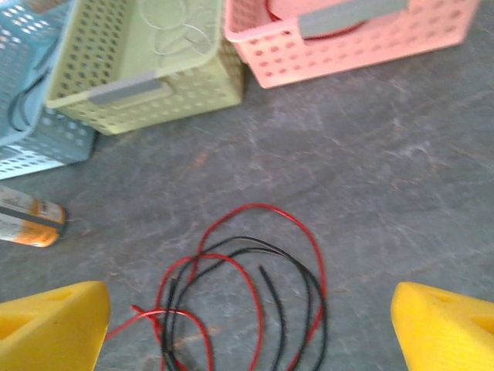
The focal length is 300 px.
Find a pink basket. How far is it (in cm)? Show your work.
Position in the image: (283, 52)
Edges: (234, 44), (458, 44)
Size in the image = 458 - 234 = 224 px
True size ≈ 20.3 cm
Depth = focal length × true size / size in the image = 300 × 20.3 / 224 = 27.2 cm
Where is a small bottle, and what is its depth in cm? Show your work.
Position in the image: (33, 222)
Edges: (25, 244), (34, 198)
Size in the image = √((34 - 25)² + (244 - 198)²) = 47 px
True size ≈ 5.3 cm
Depth = focal length × true size / size in the image = 300 × 5.3 / 47 = 33.8 cm
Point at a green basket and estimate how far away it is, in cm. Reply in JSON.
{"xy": [191, 85], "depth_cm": 29.7}
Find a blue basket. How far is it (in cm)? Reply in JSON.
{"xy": [40, 139], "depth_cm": 33.2}
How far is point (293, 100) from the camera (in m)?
0.31
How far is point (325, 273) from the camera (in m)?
0.24
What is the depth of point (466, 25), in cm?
25.1
